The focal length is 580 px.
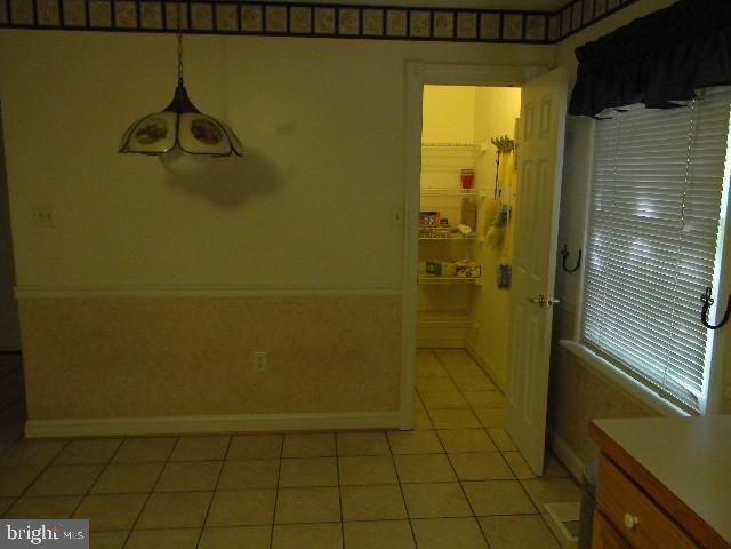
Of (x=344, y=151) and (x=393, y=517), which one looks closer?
(x=393, y=517)

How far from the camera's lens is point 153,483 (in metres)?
2.88

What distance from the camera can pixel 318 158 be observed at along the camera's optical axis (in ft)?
10.7

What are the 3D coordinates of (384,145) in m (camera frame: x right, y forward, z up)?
(0.11, 3.29, 0.73)

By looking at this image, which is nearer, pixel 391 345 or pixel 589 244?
pixel 589 244

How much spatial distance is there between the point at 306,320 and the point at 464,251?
211 cm

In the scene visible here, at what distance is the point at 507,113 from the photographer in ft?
13.6

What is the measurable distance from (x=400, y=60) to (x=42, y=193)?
6.85 ft

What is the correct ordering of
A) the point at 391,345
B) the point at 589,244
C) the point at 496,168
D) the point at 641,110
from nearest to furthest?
1. the point at 641,110
2. the point at 589,244
3. the point at 391,345
4. the point at 496,168

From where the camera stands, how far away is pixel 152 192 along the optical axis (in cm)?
320

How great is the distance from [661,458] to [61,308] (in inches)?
121

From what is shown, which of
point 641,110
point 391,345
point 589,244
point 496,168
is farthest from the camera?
point 496,168

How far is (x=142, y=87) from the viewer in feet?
10.2

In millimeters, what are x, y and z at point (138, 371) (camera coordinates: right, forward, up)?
(-1309, 3357, -557)

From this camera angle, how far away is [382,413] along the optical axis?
353 cm

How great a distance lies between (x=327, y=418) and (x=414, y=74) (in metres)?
2.05

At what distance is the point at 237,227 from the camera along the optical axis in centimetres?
328

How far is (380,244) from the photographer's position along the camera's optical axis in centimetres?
337

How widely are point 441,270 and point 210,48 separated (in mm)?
2580

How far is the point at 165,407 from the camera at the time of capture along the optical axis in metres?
3.40

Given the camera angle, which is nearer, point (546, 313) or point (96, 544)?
point (96, 544)

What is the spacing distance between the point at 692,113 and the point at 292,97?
197 centimetres

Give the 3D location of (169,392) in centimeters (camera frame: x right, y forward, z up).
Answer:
(-114, 339, -69)
